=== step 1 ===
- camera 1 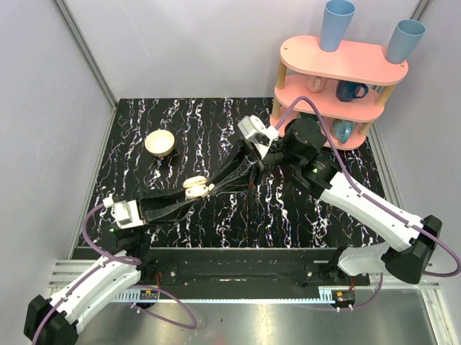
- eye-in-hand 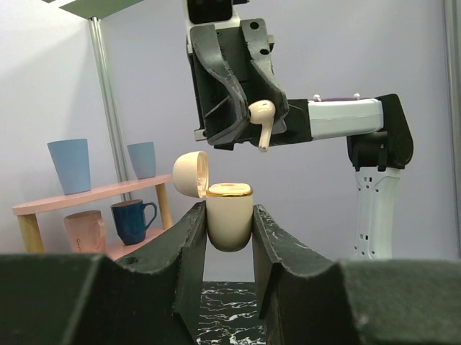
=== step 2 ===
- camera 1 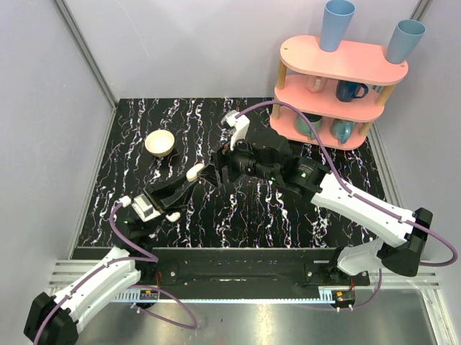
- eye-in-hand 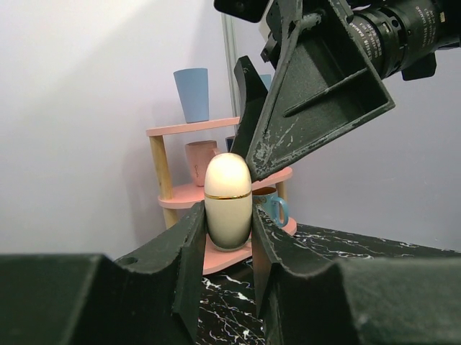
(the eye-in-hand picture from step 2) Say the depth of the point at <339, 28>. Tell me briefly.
It's roughly 5.8in from the lens.

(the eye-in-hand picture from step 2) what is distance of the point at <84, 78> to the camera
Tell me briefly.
25.3in or so.

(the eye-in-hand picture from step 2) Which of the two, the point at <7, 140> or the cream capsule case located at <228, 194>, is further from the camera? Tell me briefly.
The point at <7, 140> is the more distant one.

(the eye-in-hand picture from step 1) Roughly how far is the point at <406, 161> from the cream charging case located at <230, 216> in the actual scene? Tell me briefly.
Around 18.3in.

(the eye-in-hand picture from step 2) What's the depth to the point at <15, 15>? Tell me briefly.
It's 21.4in away.

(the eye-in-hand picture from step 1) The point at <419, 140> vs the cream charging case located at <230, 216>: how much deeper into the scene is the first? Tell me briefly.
24.0in.

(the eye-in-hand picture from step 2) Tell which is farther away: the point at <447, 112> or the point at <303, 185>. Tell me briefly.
The point at <303, 185>, by depth.

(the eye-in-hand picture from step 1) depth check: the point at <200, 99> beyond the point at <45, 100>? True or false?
False

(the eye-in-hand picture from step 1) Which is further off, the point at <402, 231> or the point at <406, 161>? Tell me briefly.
That's the point at <402, 231>.

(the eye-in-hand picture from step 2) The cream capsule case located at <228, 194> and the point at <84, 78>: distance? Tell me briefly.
Just about 26.1in.

